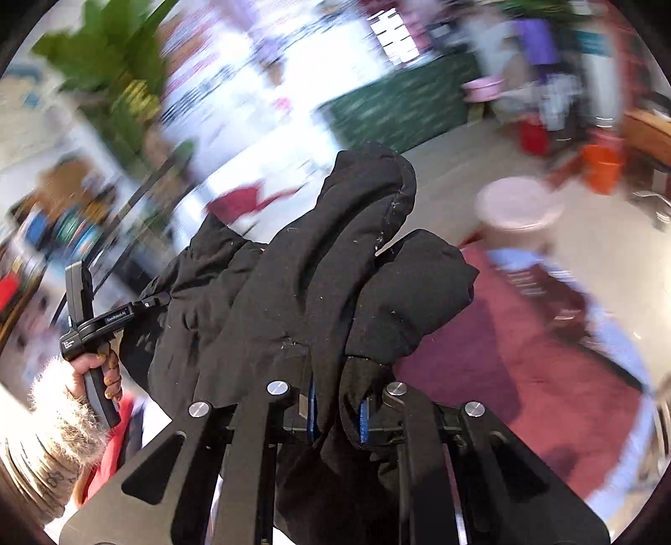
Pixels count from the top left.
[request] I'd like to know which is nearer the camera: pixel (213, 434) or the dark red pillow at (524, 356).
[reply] Pixel (213, 434)
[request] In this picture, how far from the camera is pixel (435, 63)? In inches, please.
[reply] About 71.1 in
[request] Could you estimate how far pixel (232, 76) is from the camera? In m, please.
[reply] About 1.717 m
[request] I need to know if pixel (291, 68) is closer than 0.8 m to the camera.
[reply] No
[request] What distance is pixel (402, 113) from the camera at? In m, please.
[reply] About 2.066 m
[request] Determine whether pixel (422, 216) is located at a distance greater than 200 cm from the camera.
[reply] No
